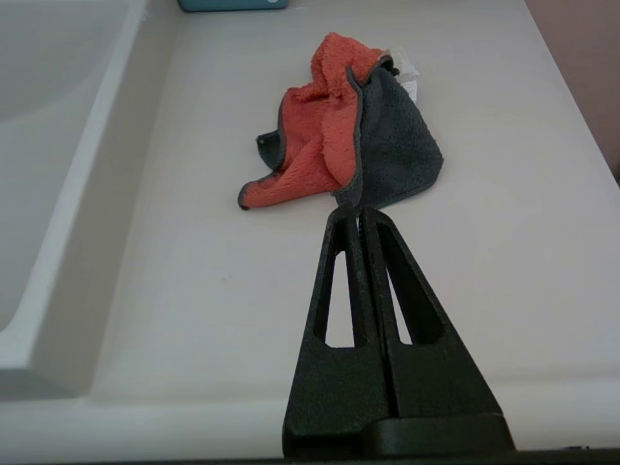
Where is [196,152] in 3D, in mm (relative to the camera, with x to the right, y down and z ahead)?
(-95, -67, 353)

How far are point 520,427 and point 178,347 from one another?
0.692 feet

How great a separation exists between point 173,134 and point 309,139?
0.408ft

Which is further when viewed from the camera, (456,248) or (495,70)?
(495,70)

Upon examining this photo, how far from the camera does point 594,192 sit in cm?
30.5

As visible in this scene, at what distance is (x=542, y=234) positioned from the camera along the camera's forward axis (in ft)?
0.956

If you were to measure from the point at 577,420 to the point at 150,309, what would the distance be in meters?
0.272

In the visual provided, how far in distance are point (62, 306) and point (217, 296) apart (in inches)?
3.52

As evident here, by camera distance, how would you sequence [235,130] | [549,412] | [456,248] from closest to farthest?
[549,412] < [456,248] < [235,130]

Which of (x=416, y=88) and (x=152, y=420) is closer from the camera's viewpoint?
(x=152, y=420)

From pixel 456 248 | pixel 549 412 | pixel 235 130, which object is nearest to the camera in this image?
pixel 549 412

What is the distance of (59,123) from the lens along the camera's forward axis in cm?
44.0

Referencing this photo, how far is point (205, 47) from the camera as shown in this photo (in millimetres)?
424

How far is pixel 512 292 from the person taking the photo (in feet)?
0.890

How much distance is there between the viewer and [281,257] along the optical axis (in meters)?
0.297

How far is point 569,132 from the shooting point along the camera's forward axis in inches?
13.23

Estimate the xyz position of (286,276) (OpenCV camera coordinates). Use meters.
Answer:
(-0.016, 0.030, 0.289)

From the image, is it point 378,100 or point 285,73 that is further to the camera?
point 285,73

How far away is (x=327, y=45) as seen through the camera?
33.9cm

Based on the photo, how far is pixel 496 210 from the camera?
0.999 ft

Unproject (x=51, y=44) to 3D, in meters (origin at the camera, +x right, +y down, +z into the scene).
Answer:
(-0.246, -0.178, 0.406)

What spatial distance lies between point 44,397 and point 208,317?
4.03 inches

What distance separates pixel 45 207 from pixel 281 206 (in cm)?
22.6
